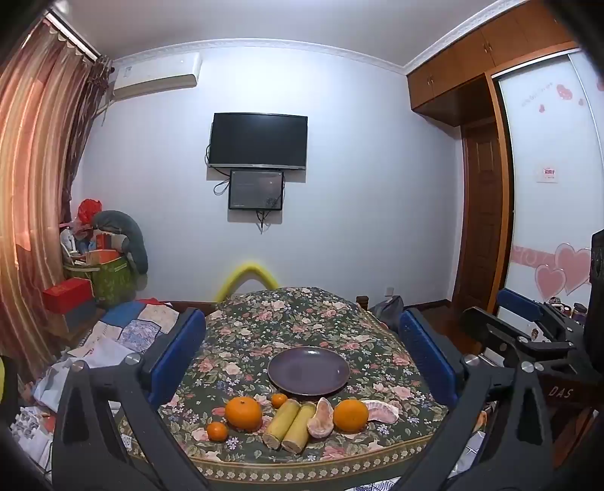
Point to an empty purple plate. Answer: 308,370
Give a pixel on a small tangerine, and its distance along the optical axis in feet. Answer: 217,431, 0.9 feet
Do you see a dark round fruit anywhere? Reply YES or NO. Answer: NO
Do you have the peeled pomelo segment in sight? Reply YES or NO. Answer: YES
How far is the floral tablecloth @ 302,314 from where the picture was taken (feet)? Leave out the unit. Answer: 2.9
